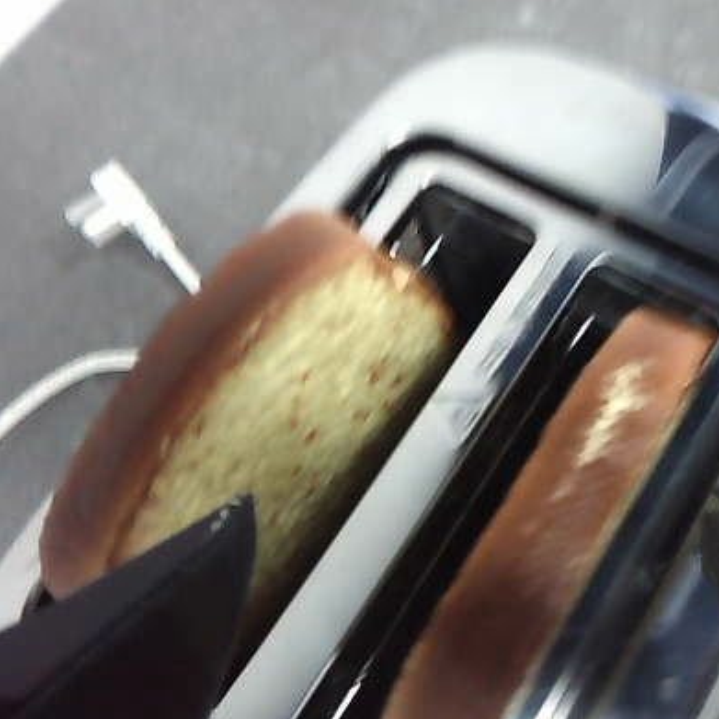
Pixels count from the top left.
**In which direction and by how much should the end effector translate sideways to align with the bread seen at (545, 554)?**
Right by 1.1 cm.

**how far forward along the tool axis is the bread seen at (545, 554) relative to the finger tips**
About 0.9 cm.

